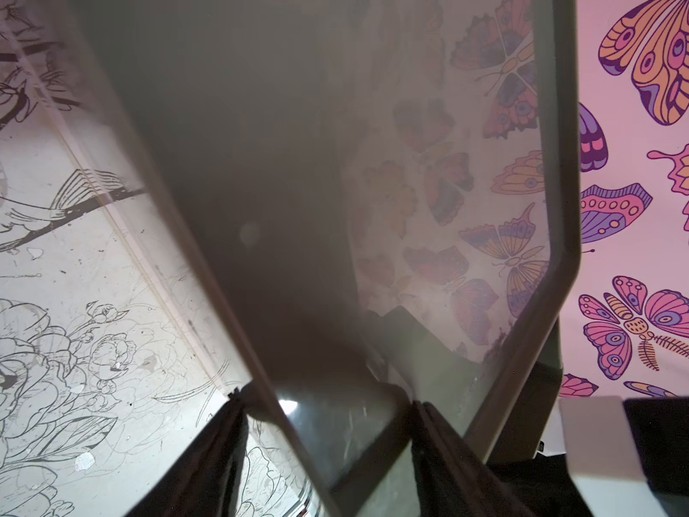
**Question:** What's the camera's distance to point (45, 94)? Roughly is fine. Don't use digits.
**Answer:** one hundred sixty-eight millimetres

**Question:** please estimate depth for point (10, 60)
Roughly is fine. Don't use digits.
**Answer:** one hundred fifty-seven millimetres

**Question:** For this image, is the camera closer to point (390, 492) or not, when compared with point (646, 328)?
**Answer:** yes

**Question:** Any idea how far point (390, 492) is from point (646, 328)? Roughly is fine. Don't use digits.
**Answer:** six hundred ninety-five millimetres

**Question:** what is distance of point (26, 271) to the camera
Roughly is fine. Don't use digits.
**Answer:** one hundred seventy-one millimetres

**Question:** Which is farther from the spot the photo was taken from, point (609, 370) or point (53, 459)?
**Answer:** point (609, 370)

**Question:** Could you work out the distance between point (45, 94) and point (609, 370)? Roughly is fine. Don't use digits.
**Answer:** nine hundred millimetres

